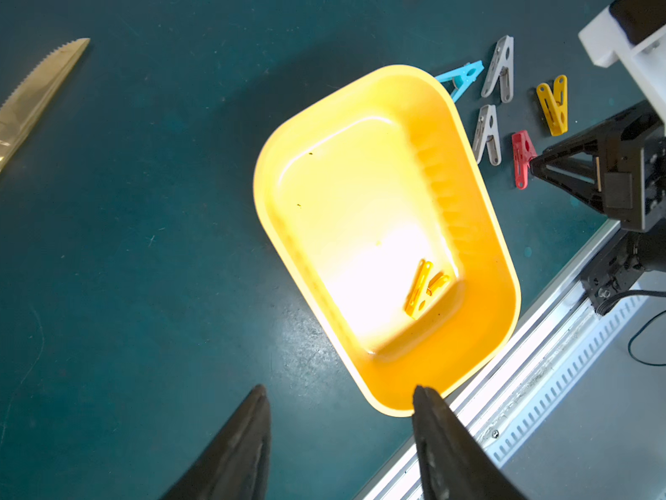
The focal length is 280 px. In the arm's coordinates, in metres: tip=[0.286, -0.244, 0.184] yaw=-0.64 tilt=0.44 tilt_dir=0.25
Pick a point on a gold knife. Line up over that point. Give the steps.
Gold knife: pixel (15, 124)
Spot straight below the gripper: (303, 302)
Gap right in the image ≈ -0.186 m
Gap up in the image ≈ 0.117 m
Image right, in the arm's axes = (cos(yaw), sin(yaw)) = (cos(-0.64), sin(-0.64)) = (0.802, -0.597)
Image up, in the arm's axes = (-sin(yaw), cos(yaw)) = (0.597, 0.802)
Move = gap right × image right + gap up × image up = -0.186 × (0.802, -0.597) + 0.117 × (0.597, 0.802) = (-0.079, 0.205) m
Goal = tip + move = (0.286, -0.244) + (-0.079, 0.205) = (0.207, -0.039) m
Length of the move = √((-0.079)² + 0.205²) = 0.220 m
Lined up already (within 0.02 m)? 0.220 ≥ 0.02, so no
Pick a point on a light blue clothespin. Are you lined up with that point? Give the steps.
Light blue clothespin: pixel (462, 76)
Spot straight below the gripper: (303, 302)
Gap right in the image ≈ 0.164 m
Gap up in the image ≈ 0.178 m
Image right, in the arm's axes = (cos(yaw), sin(yaw)) = (cos(-0.64), sin(-0.64)) = (0.802, -0.597)
Image up, in the arm's axes = (-sin(yaw), cos(yaw)) = (0.597, 0.802)
Move = gap right × image right + gap up × image up = 0.164 × (0.802, -0.597) + 0.178 × (0.597, 0.802) = (0.238, 0.045) m
Goal = tip + move = (0.286, -0.244) + (0.238, 0.045) = (0.524, -0.199) m
Length of the move = √(0.238² + 0.045²) = 0.242 m
Lined up (within 0.02 m)? 0.242 ≥ 0.02, so no
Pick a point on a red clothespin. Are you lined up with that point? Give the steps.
Red clothespin: pixel (521, 142)
Spot straight below the gripper: (303, 302)
Gap right in the image ≈ 0.242 m
Gap up in the image ≈ 0.125 m
Image right, in the arm's axes = (cos(yaw), sin(yaw)) = (cos(-0.64), sin(-0.64)) = (0.802, -0.597)
Image up, in the arm's axes = (-sin(yaw), cos(yaw)) = (0.597, 0.802)
Move = gap right × image right + gap up × image up = 0.242 × (0.802, -0.597) + 0.125 × (0.597, 0.802) = (0.269, -0.044) m
Goal = tip + move = (0.286, -0.244) + (0.269, -0.044) = (0.555, -0.288) m
Length of the move = √(0.269² + (-0.044)²) = 0.273 m
Lined up (within 0.02 m)? 0.273 ≥ 0.02, so no
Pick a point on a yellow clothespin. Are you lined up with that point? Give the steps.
Yellow clothespin: pixel (555, 102)
Spot straight below the gripper: (303, 302)
Gap right in the image ≈ 0.279 m
Gap up in the image ≈ 0.165 m
Image right, in the arm's axes = (cos(yaw), sin(yaw)) = (cos(-0.64), sin(-0.64)) = (0.802, -0.597)
Image up, in the arm's axes = (-sin(yaw), cos(yaw)) = (0.597, 0.802)
Move = gap right × image right + gap up × image up = 0.279 × (0.802, -0.597) + 0.165 × (0.597, 0.802) = (0.322, -0.034) m
Goal = tip + move = (0.286, -0.244) + (0.322, -0.034) = (0.608, -0.278) m
Length of the move = √(0.322² + (-0.034)²) = 0.324 m
Lined up (within 0.02 m)? 0.324 ≥ 0.02, so no
